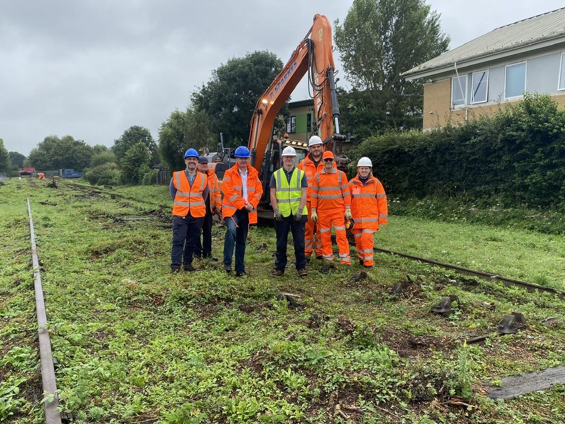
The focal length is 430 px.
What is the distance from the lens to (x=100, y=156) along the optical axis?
77.6m

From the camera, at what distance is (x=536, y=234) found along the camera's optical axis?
414 inches

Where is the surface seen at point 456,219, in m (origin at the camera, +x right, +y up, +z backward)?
(5.40, -0.22, -13.21)

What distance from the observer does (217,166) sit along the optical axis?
13.1 metres

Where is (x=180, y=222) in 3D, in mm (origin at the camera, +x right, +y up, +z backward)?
(-1672, -169, -6941)

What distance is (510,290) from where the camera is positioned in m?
5.91

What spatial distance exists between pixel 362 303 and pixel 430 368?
2.10 m

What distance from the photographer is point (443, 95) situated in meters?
19.7

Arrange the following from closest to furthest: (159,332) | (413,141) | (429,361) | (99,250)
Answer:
1. (429,361)
2. (159,332)
3. (99,250)
4. (413,141)

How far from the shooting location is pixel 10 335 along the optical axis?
170 inches

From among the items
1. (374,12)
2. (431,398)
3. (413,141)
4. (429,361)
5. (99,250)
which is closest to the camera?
(431,398)

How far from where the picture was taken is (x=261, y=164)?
11207 mm

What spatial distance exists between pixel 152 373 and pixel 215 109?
23274 millimetres

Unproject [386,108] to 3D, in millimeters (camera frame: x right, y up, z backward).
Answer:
(6951, 6903, -28495)

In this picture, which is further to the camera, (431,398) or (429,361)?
(429,361)

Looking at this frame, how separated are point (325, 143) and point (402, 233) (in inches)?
158

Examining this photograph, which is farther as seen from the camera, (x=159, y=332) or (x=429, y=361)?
(x=159, y=332)

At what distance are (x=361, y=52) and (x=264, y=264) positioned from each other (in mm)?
23954

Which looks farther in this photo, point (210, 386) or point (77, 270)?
point (77, 270)

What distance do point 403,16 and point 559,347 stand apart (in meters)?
28.0

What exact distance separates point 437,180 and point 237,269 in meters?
10.8

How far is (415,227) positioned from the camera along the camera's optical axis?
1247 cm

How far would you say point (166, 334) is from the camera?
14.1 feet
